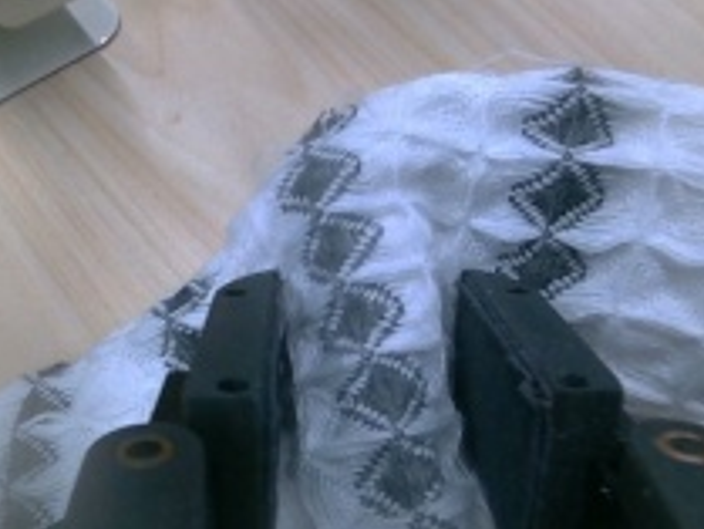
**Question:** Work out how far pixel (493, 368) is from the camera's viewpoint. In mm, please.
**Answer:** About 85 mm.

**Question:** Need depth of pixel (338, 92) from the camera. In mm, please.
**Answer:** About 173 mm.

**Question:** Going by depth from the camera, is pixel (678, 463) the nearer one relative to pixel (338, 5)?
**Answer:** Yes.

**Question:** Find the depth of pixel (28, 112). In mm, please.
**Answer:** About 174 mm.

